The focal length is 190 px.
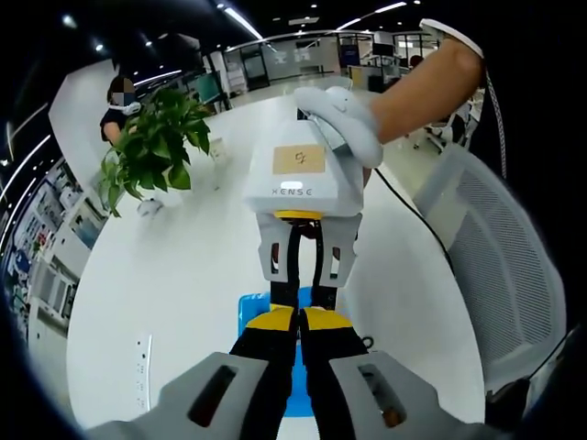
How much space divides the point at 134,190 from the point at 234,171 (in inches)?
12.64

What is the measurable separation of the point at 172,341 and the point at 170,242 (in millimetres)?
255

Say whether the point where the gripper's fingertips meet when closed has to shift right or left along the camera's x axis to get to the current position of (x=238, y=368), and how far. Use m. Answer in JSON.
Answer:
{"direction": "left", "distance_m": 0.023}

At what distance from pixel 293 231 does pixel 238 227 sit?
0.276 meters

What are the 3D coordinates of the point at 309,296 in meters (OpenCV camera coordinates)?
(0.016, 0.101, 0.246)

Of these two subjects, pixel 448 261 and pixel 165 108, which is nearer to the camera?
pixel 448 261

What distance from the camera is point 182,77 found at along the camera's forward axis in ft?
12.083

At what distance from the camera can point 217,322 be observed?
26.9 cm

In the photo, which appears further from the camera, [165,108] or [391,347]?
[165,108]

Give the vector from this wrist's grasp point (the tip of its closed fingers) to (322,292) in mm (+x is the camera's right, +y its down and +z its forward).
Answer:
(17, 3, 41)

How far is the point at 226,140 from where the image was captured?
79.8 cm

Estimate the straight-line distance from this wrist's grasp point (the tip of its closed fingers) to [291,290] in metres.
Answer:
0.048

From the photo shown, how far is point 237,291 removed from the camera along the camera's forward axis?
1.005ft

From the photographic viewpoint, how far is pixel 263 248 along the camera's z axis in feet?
0.547

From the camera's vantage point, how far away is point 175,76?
3.586 metres

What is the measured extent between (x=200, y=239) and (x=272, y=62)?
5.945 meters

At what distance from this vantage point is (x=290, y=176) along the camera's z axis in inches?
3.50

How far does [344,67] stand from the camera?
4101 millimetres

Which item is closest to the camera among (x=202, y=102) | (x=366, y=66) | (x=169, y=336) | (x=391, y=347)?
(x=391, y=347)

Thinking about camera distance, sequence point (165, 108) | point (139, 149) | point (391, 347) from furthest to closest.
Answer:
point (165, 108), point (139, 149), point (391, 347)

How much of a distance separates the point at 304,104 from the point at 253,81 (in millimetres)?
6145

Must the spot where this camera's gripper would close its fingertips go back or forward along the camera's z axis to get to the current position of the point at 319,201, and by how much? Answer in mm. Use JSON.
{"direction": "back", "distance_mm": 27}

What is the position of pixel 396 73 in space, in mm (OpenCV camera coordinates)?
(2663, -3980, 3589)

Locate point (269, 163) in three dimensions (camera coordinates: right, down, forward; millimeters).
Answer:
(-14, -28, 92)

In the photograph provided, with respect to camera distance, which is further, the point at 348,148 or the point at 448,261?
the point at 448,261

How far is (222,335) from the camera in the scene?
0.253 meters

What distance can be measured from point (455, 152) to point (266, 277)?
383mm
